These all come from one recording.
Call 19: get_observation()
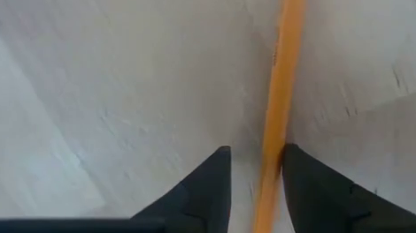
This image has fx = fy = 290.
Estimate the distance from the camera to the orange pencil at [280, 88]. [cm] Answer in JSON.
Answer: {"value_cm": 9}
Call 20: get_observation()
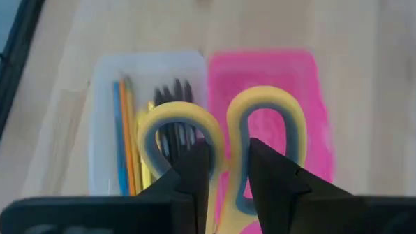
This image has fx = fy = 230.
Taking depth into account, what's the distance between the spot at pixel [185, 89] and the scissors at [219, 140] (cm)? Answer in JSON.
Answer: {"value_cm": 19}
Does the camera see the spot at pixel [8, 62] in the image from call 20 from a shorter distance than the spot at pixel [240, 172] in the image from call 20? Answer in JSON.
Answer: {"value": false}
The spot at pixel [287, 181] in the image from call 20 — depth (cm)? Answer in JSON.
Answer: {"value_cm": 7}
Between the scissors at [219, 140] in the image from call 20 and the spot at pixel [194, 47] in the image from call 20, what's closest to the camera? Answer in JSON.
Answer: {"value": "scissors at [219, 140] in the image from call 20"}
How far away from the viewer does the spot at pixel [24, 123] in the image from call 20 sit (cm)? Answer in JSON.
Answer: {"value_cm": 28}
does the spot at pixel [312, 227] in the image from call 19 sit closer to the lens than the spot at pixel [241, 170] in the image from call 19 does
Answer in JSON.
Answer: {"value": true}
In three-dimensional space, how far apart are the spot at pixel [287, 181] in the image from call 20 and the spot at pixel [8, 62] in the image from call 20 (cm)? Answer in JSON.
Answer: {"value_cm": 37}
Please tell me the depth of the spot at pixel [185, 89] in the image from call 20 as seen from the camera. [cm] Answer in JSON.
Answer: {"value_cm": 29}
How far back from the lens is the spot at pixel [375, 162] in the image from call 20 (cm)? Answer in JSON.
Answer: {"value_cm": 29}
